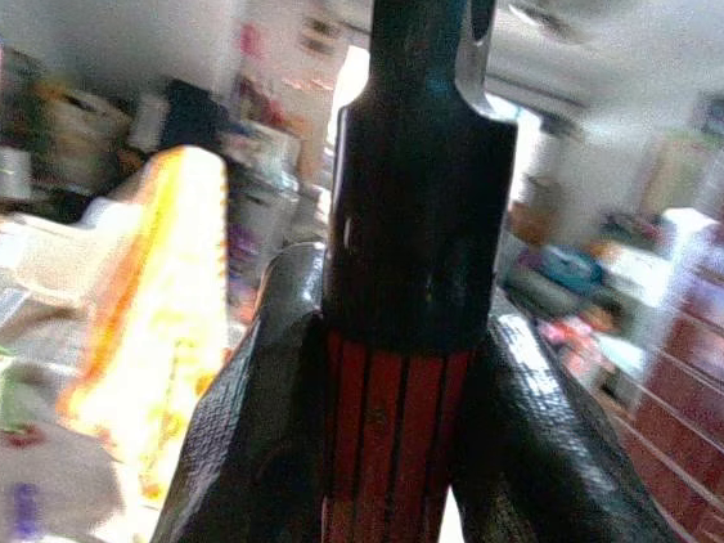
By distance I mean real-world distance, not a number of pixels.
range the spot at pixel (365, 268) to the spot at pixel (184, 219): 44.2 in
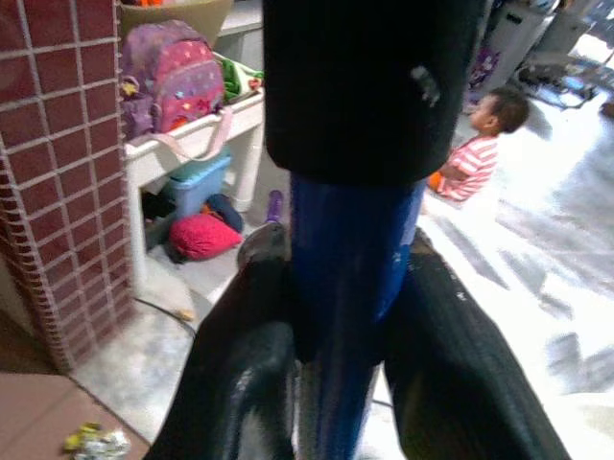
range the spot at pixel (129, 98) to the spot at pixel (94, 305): 15.2 in
